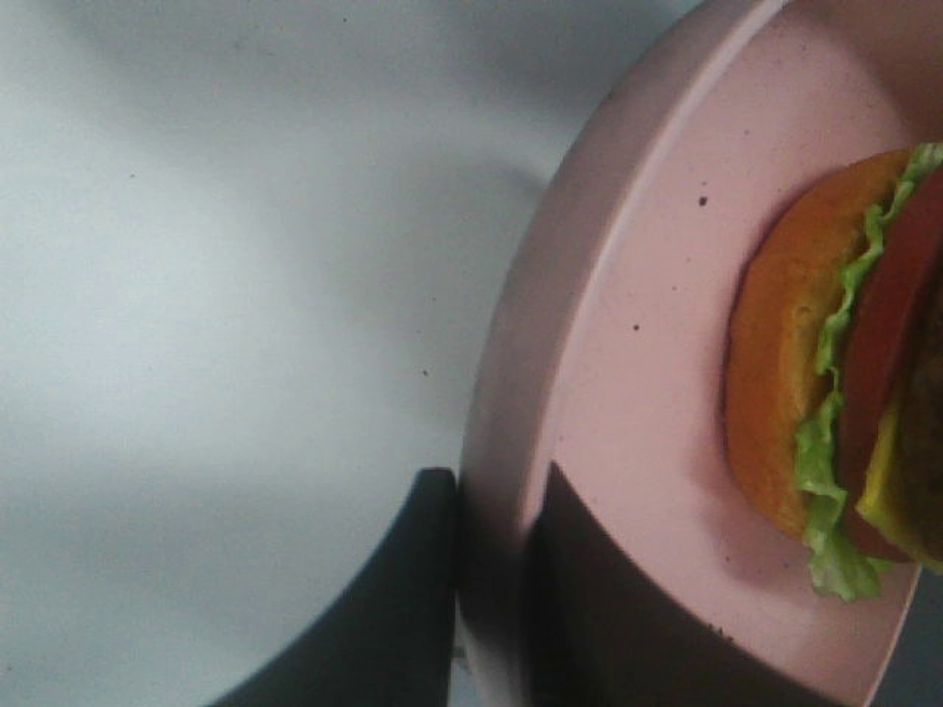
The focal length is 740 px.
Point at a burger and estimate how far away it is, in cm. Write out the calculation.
Location: (833, 376)
Endpoints: (833, 173), (833, 592)
Apparent size = 592 - 173 = 419 px
True size ≈ 9.0 cm
Depth = focal length · true size / apparent size = 740 · 9.0 / 419 = 15.9 cm
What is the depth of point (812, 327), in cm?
14.6
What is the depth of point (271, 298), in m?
0.23
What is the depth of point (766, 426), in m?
0.15
